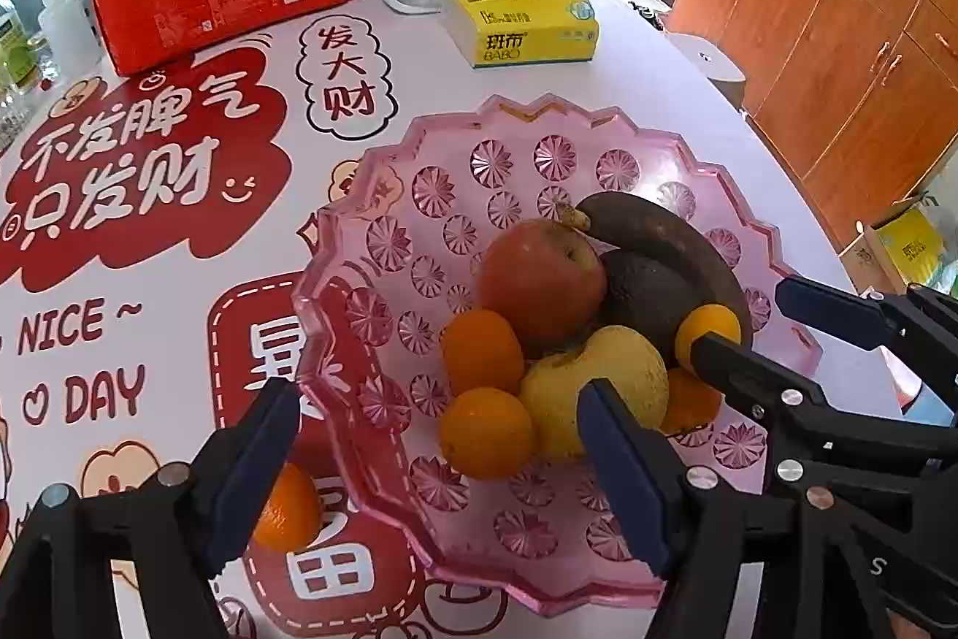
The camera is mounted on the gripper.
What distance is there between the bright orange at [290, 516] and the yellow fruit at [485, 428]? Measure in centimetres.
Looks like 9.3 centimetres.
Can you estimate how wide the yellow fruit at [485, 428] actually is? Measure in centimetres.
That'd be about 3.8 centimetres.
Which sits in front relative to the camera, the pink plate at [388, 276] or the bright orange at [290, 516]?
The bright orange, by the look of it.
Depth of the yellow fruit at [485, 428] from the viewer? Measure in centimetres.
Its depth is about 16.8 centimetres.
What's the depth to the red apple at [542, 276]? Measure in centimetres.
Around 20.9 centimetres.
